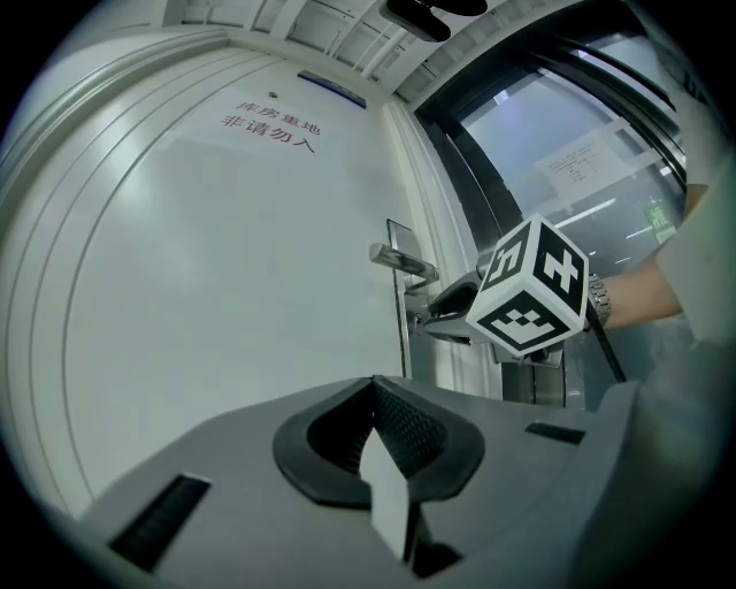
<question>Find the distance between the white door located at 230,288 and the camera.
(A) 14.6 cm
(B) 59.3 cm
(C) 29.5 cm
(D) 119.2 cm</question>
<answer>(A) 14.6 cm</answer>
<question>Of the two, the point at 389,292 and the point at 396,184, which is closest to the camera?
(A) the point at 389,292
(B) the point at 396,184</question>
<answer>(A) the point at 389,292</answer>
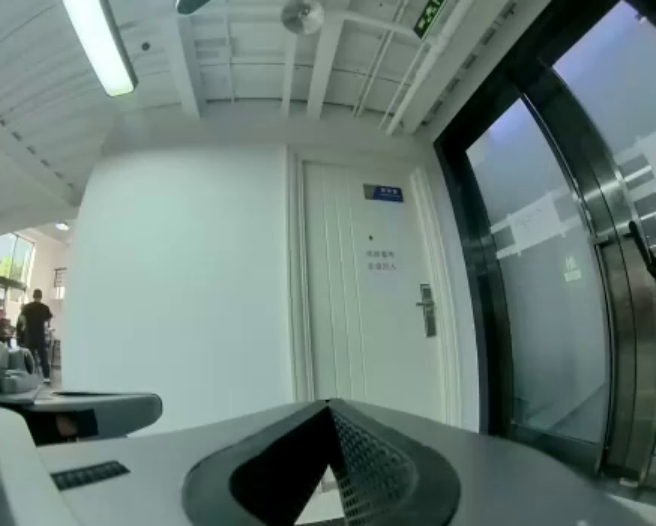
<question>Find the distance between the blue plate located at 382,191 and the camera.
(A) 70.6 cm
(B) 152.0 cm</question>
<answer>(B) 152.0 cm</answer>
